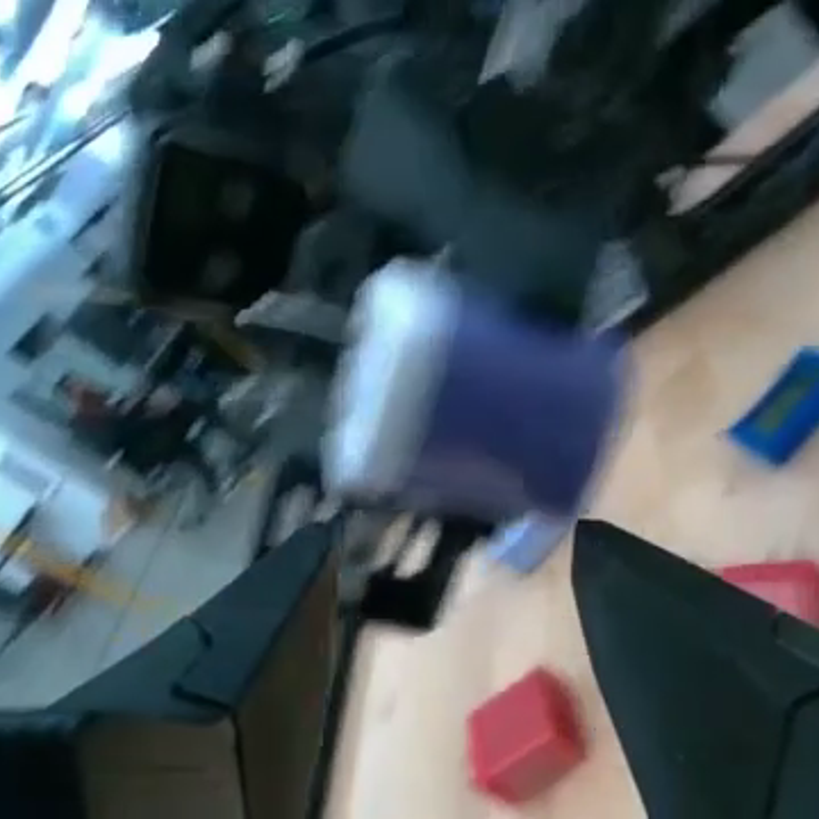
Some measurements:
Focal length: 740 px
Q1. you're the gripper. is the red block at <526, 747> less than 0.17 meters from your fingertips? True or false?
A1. false

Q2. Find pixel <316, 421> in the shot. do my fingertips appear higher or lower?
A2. lower

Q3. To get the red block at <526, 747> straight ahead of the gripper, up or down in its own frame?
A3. down

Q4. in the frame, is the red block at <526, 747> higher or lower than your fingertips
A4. lower

